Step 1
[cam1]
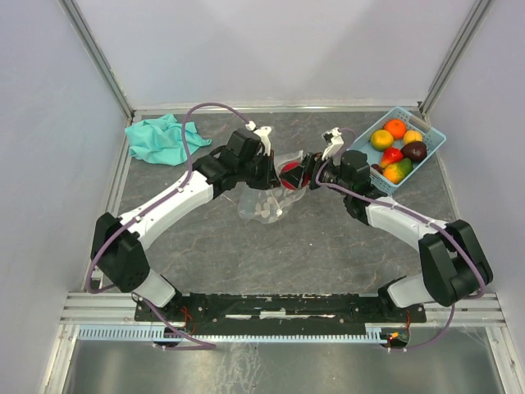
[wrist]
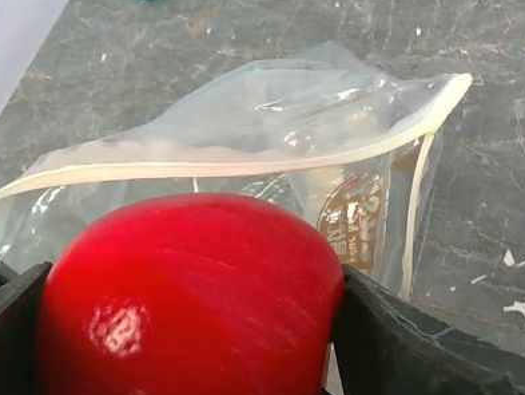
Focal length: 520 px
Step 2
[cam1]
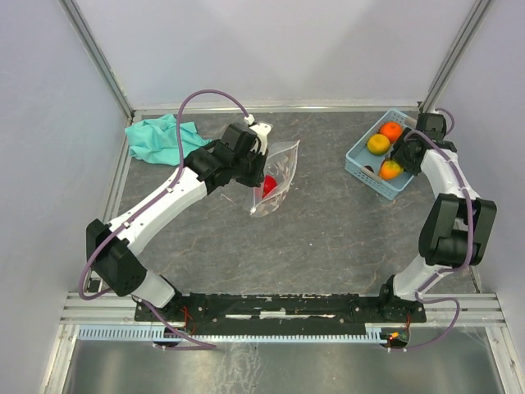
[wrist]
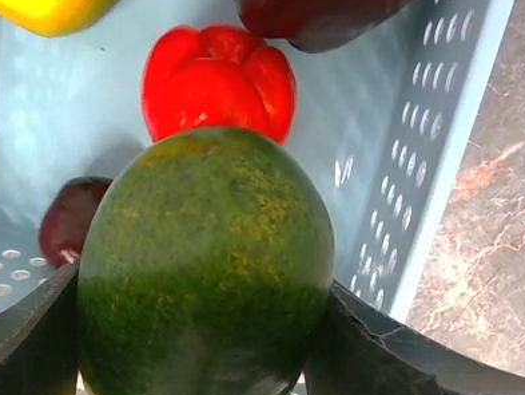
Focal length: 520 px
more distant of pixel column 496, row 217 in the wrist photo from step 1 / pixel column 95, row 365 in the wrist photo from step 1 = pixel column 496, row 217 in the wrist photo from step 1
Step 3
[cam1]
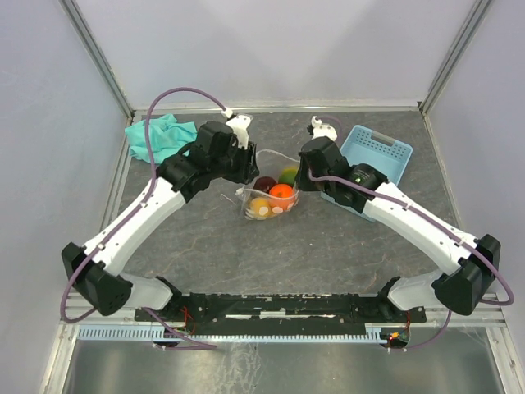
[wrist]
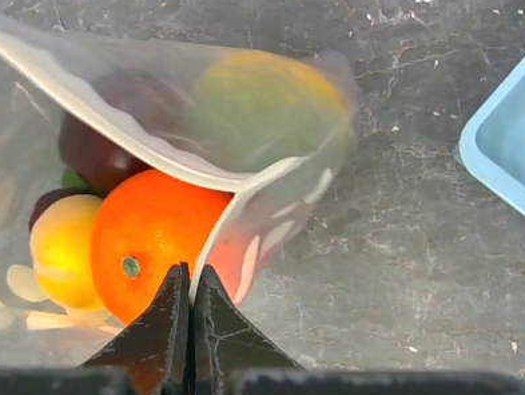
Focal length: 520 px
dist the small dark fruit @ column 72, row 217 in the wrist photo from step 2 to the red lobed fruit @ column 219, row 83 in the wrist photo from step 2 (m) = 0.088
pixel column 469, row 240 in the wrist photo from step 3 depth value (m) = 0.348
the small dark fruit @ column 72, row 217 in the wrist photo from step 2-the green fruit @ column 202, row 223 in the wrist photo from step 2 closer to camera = green fruit
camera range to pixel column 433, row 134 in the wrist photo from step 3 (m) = 0.353
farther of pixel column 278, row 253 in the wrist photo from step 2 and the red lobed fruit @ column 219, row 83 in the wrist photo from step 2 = red lobed fruit @ column 219, row 83 in the wrist photo from step 2
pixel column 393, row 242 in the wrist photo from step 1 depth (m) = 0.300
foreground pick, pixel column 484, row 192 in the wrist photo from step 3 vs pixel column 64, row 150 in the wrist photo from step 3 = pixel column 64, row 150 in the wrist photo from step 3
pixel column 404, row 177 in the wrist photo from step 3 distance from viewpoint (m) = 0.355
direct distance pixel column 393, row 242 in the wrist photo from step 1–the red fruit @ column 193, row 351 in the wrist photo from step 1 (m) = 0.222
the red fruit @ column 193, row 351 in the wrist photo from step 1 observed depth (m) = 0.095
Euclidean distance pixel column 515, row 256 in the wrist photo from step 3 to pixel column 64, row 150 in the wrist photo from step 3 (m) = 0.278
